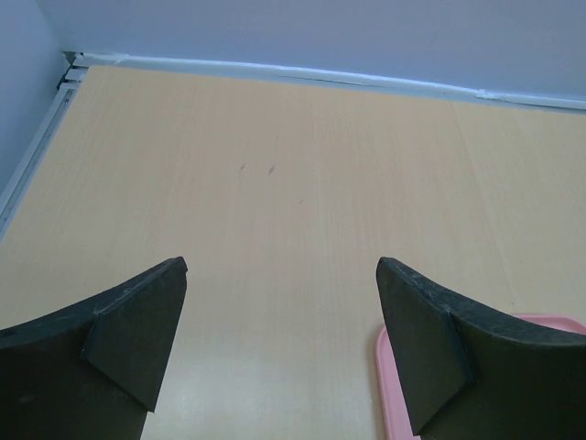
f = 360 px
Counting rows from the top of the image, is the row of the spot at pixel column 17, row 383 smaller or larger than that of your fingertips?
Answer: Larger
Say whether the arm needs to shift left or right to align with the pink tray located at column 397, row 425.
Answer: Right
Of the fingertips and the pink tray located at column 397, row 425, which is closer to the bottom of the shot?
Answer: The pink tray located at column 397, row 425
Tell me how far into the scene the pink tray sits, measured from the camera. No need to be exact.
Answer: Around 29 centimeters
